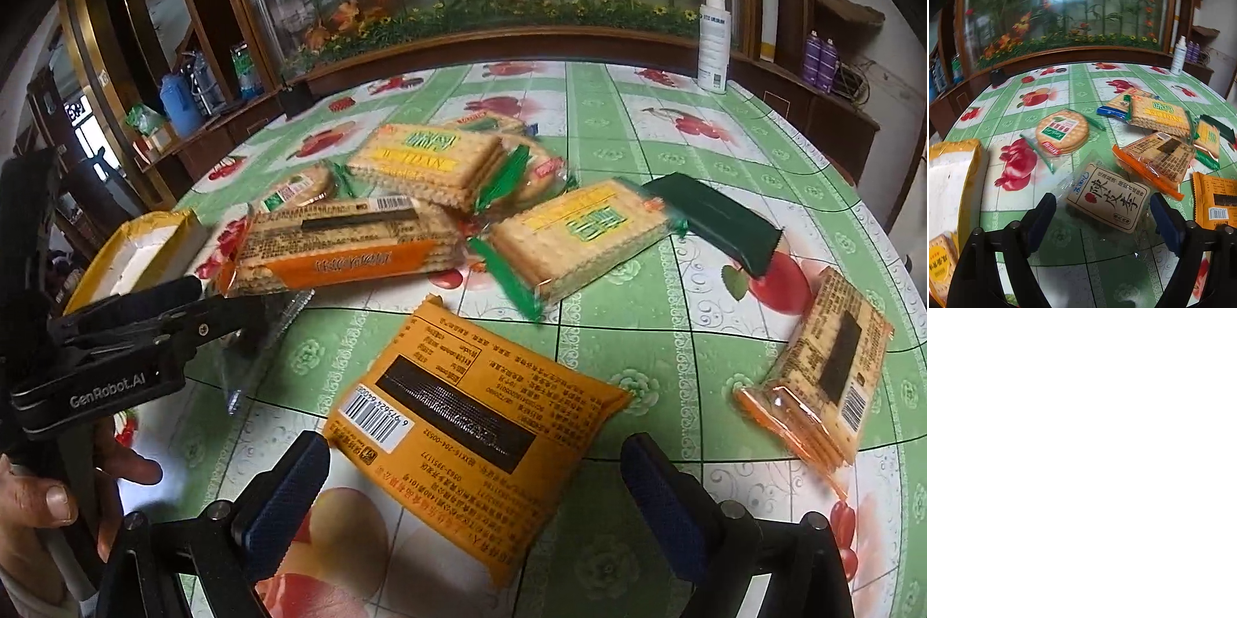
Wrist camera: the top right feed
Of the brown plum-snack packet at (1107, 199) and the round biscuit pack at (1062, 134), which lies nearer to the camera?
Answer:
The brown plum-snack packet
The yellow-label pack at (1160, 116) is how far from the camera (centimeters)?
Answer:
Approx. 16.8 centimeters
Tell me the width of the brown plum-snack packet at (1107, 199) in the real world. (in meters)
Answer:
Approx. 0.040 meters
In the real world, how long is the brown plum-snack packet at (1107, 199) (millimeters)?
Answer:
Approx. 57 millimeters
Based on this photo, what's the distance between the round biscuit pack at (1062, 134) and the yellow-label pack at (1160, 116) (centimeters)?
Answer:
Approx. 12.4 centimeters
